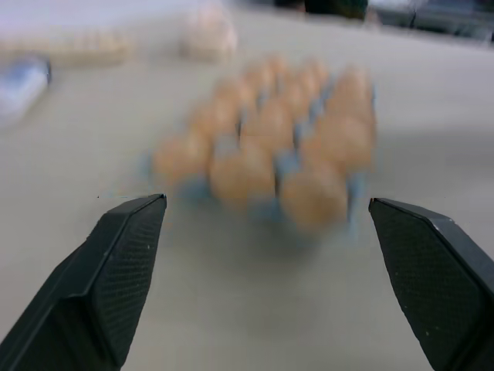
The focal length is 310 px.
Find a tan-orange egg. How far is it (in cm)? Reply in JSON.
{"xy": [242, 173], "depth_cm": 18.0}
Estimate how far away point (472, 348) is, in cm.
5.9
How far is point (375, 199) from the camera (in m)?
0.10
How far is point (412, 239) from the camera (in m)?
0.08
